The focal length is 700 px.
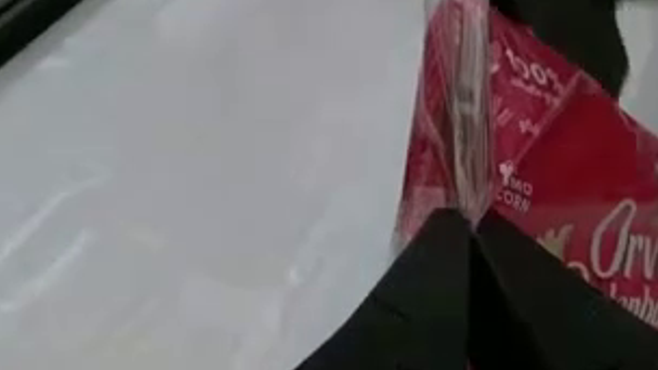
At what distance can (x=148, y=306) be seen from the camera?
0.272m

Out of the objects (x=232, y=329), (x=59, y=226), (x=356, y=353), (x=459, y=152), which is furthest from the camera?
(x=59, y=226)

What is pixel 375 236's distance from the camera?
0.937ft

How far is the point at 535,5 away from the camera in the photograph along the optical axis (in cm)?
19.1

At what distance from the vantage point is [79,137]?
33.5 centimetres

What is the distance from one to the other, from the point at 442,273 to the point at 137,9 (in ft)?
1.187

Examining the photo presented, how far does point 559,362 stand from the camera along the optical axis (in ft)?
0.202

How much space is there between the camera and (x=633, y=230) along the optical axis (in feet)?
0.473

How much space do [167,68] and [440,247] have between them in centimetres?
30.1

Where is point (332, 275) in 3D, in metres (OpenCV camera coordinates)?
(0.002, 0.035, 0.275)

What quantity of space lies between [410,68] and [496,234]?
0.272 m

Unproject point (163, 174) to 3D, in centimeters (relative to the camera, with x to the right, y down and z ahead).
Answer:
(-7.1, -0.5, 31.6)

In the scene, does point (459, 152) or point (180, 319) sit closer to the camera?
point (459, 152)

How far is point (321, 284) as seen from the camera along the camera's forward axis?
272 mm

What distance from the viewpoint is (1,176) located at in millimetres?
321

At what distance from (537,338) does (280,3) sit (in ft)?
1.179

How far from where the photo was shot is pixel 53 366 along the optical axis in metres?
0.257

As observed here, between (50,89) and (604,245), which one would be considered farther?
(50,89)

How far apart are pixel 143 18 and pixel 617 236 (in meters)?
0.320

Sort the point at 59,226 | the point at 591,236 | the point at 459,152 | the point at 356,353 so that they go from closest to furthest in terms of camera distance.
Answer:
the point at 356,353, the point at 459,152, the point at 591,236, the point at 59,226

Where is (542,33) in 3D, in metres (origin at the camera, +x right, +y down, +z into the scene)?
(0.060, -0.043, 0.190)

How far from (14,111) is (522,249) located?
318mm

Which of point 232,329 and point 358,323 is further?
point 232,329
